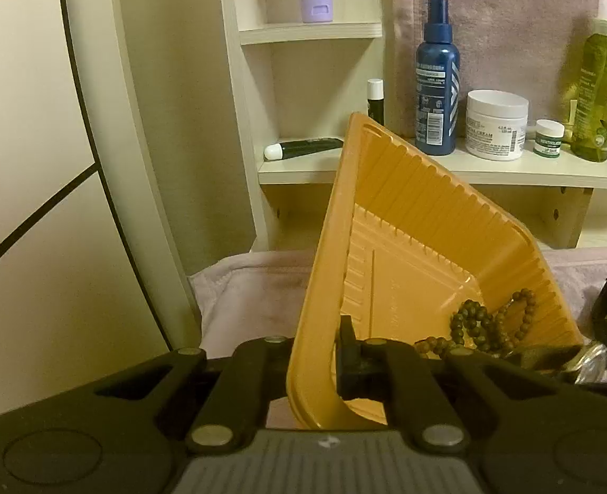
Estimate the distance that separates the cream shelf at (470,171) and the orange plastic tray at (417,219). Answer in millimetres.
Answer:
69 mm
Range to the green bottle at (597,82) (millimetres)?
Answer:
284 mm
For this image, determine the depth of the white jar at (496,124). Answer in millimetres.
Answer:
319 mm
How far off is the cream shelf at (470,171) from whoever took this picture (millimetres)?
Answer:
331 mm
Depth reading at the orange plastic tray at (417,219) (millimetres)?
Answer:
331 mm
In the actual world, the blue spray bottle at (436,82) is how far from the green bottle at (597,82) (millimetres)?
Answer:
177 mm
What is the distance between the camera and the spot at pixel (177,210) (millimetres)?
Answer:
523 mm
